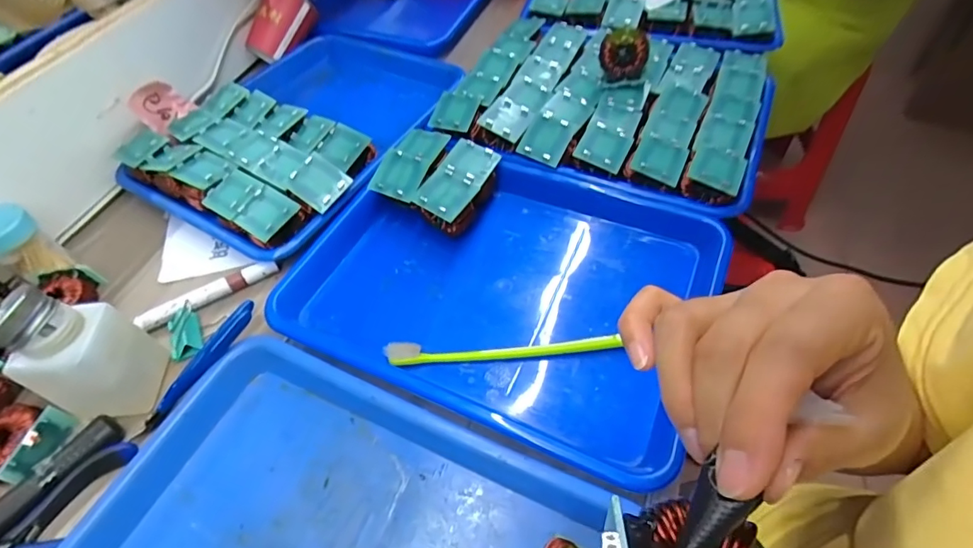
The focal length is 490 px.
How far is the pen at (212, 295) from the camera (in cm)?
42.2
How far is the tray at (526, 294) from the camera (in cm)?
40.7
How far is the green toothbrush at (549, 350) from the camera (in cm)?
37.8
